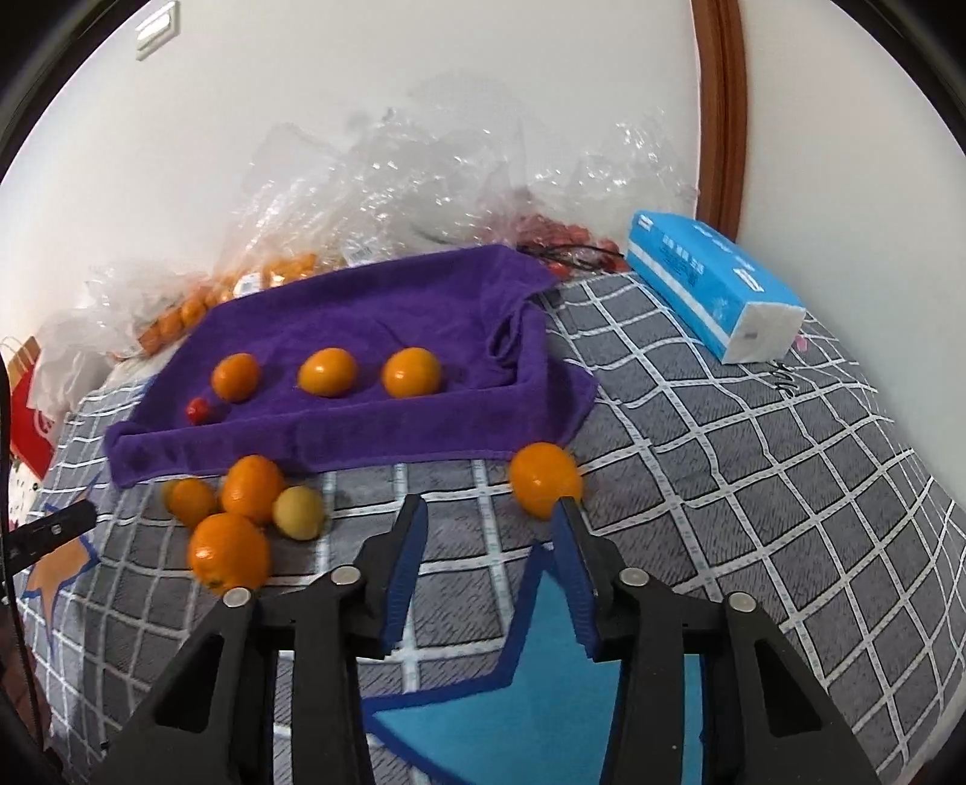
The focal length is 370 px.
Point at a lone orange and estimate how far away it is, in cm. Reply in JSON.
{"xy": [544, 477], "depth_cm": 15.6}
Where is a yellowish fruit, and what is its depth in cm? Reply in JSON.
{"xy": [297, 512], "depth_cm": 15.7}
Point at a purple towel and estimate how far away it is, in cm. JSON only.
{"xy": [375, 314], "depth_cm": 31.1}
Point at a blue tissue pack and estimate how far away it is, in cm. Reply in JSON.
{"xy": [713, 290], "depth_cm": 21.3}
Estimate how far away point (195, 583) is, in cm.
14.1
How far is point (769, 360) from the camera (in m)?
0.23
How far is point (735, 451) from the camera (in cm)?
16.9
